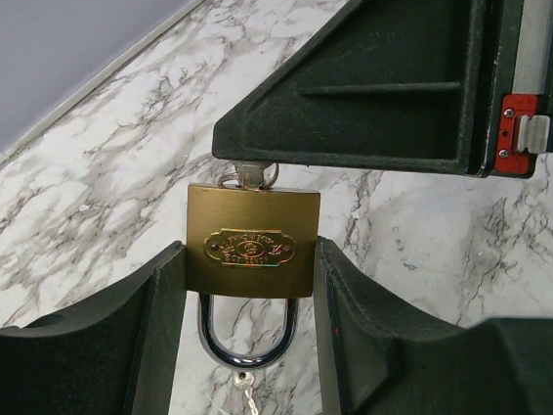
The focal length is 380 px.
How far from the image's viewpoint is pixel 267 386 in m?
0.285

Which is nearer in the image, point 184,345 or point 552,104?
point 552,104

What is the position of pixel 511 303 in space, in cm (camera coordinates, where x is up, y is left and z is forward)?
(-7.3, -17.8, 29.2)

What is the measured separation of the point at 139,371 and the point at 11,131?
0.533 m

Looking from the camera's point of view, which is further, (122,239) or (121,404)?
(122,239)

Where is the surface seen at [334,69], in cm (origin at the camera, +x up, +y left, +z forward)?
(4.5, -1.9, 12.3)

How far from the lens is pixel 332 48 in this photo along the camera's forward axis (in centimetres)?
12.2

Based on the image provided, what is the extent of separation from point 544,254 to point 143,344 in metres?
0.332

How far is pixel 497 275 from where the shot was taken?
30.6cm

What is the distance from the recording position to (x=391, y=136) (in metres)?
0.120

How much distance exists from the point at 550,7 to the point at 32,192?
0.481 meters

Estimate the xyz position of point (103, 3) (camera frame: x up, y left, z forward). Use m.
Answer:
(0.282, 0.240, 0.516)

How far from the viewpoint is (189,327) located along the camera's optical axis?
0.317 m

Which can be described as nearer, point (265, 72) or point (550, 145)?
point (550, 145)

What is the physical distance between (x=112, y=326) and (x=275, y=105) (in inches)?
3.38

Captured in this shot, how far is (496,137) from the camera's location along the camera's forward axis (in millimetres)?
97

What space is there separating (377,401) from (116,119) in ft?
1.596

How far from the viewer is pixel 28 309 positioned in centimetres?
34.5

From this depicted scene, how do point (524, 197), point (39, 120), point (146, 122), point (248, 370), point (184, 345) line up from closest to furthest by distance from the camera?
point (248, 370), point (184, 345), point (524, 197), point (146, 122), point (39, 120)

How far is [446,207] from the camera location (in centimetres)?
34.4

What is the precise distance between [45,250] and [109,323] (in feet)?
1.208

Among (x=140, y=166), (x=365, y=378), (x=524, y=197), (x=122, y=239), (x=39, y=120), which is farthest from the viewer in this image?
(x=39, y=120)

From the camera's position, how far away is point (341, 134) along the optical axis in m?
0.124
